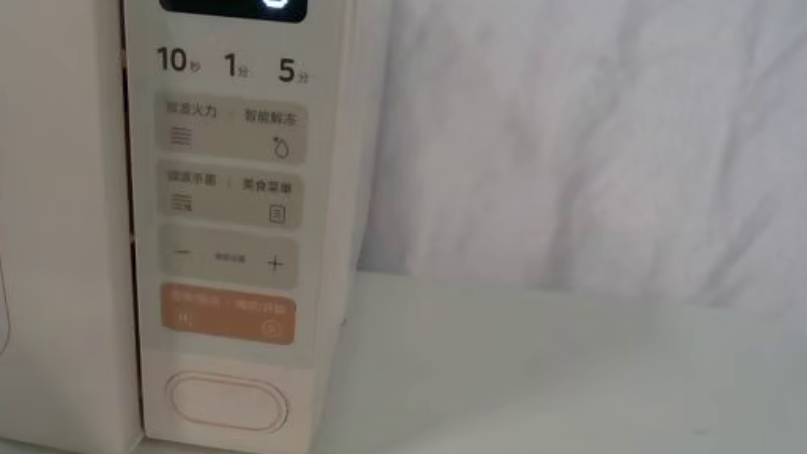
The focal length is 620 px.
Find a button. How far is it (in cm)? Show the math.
Position in the image: (202, 398)
Edges: (168, 393), (288, 410)
Size in pixels = sqrt((288 - 168)^2 + (410 - 393)^2) = 121 px
Real size: about 5.6 cm
Depth = focal length * real size / size in pixels = 620 * 5.6 / 121 = 28.7 cm
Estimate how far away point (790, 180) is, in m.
0.530
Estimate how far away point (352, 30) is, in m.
0.214
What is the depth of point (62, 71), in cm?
23.0
